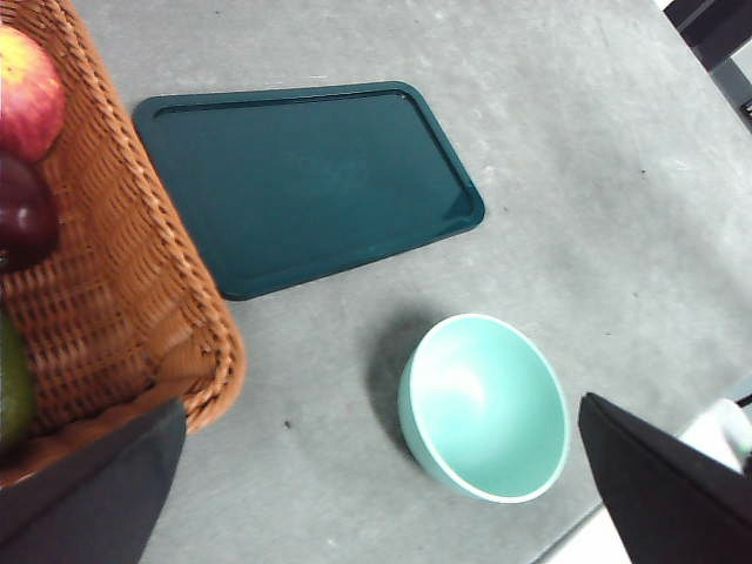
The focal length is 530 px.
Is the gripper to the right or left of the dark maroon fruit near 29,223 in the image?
right
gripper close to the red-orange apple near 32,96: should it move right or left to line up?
left
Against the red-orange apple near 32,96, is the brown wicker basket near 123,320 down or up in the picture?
down
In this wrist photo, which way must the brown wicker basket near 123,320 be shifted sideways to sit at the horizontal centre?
right
